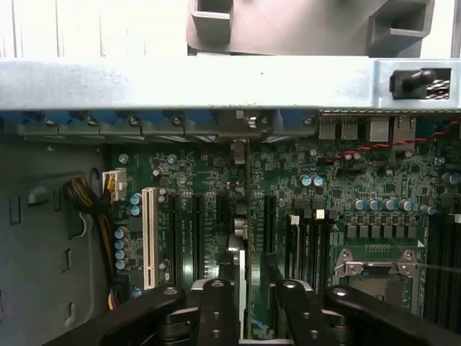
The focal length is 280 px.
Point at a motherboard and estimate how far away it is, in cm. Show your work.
Position in the image: (343, 221)
Edges: (115, 244), (436, 232)
Size in the image = √((436 − 115)² + (244 − 232)²) = 321 px
Actual size ≈ 27.8 cm
Depth = focal length × actual size / size in the image = 280 × 27.8 / 321 = 24.2 cm
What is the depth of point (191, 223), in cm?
24.6
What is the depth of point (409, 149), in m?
0.211
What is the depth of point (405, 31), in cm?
21.4
